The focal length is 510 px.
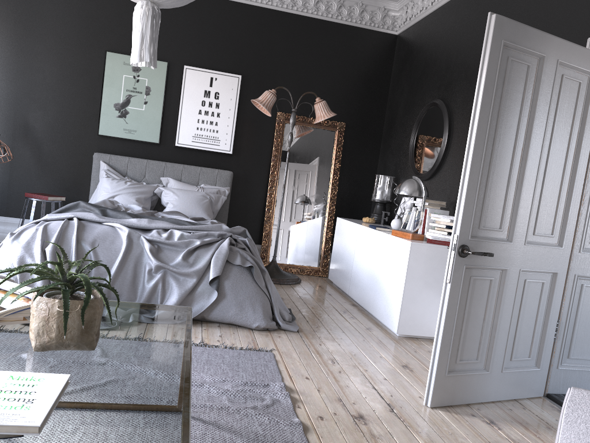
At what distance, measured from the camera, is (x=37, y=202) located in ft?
21.7

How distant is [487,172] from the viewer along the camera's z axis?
310 centimetres

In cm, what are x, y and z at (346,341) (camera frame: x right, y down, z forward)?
(44, 92, 431)

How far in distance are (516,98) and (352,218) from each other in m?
4.41

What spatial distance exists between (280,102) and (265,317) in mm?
3730

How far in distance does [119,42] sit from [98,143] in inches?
51.9

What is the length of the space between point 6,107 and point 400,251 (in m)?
5.19

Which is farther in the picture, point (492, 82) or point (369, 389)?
point (369, 389)

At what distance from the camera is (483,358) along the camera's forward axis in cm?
331

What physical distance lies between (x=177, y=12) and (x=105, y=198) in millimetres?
2637

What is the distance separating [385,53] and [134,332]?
625cm

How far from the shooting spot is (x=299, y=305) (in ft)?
17.5

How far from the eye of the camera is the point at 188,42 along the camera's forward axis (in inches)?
265

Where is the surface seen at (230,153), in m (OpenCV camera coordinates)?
(-0.88, -1.07, 6.95)

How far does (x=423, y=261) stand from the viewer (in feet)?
14.9

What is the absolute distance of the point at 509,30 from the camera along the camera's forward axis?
298 cm

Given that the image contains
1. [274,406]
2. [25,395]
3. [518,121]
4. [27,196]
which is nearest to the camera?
[25,395]

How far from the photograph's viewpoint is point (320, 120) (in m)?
6.40

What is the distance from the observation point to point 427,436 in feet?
9.06

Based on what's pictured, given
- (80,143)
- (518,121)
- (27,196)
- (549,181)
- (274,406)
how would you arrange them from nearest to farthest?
(274,406)
(518,121)
(549,181)
(27,196)
(80,143)

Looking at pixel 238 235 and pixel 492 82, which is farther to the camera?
pixel 238 235

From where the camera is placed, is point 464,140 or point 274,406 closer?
point 274,406

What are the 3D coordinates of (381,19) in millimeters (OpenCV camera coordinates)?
(1199, -2945, 7110)
